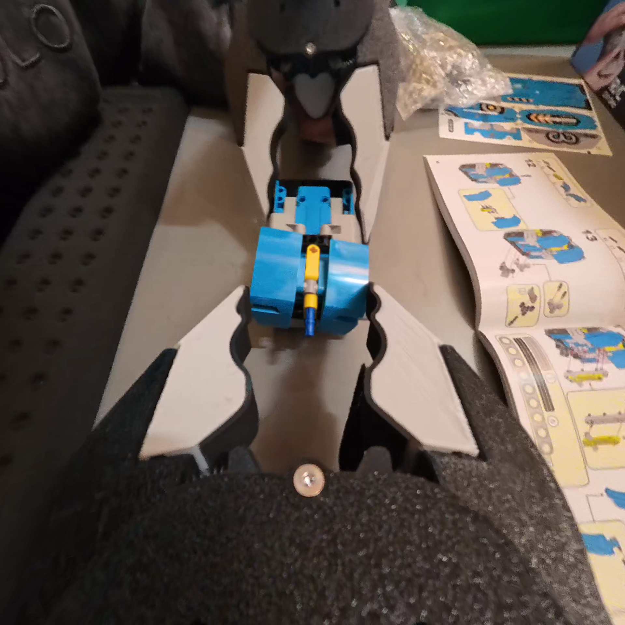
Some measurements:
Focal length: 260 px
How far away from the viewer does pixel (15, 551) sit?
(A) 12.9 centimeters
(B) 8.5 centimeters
A
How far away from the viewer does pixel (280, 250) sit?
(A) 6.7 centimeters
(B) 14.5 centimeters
B
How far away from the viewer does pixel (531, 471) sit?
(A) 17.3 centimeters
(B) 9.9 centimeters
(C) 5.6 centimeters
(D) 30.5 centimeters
C
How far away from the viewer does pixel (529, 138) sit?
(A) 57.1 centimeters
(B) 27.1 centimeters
B
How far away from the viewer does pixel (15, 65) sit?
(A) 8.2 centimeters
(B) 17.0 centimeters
B
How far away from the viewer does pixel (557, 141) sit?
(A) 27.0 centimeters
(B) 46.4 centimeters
A
